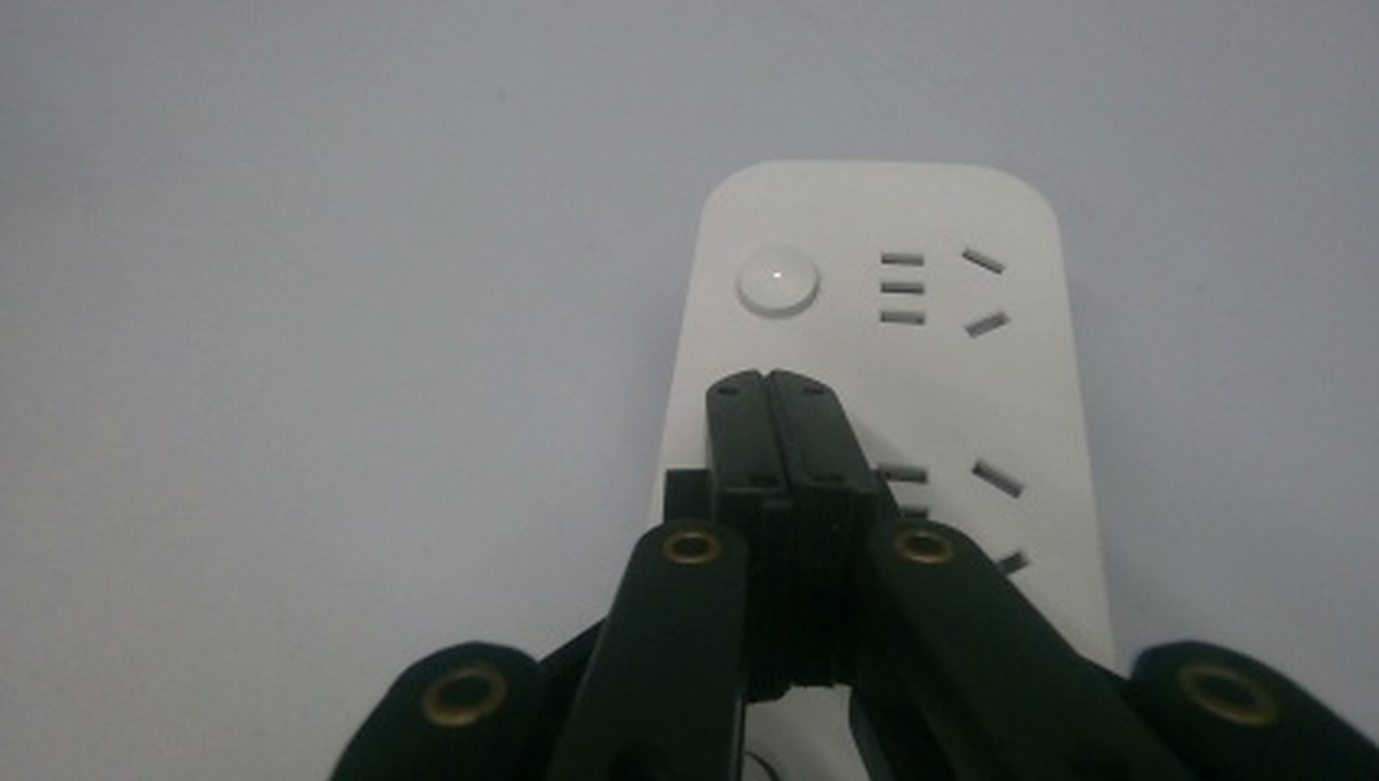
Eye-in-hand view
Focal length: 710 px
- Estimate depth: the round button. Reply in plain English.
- The round button is at a depth of 5.0 inches.
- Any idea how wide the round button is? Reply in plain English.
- The physical width of the round button comes out to 0.5 inches.
